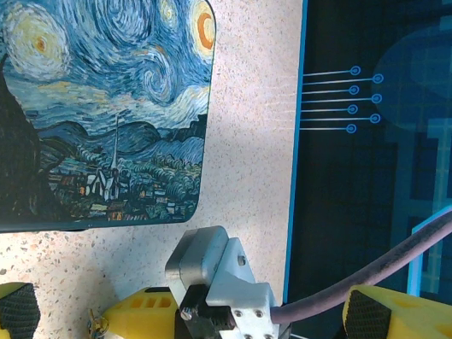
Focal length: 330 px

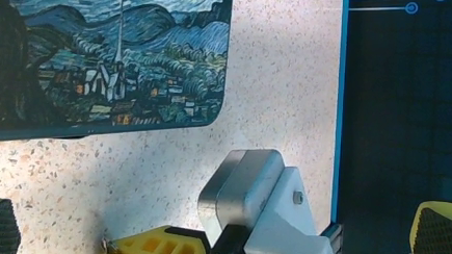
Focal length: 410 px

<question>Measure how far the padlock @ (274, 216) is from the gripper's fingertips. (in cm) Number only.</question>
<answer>6.8</answer>
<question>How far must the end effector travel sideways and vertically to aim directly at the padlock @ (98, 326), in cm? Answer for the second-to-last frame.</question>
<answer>6.4 left, then 12.7 down</answer>
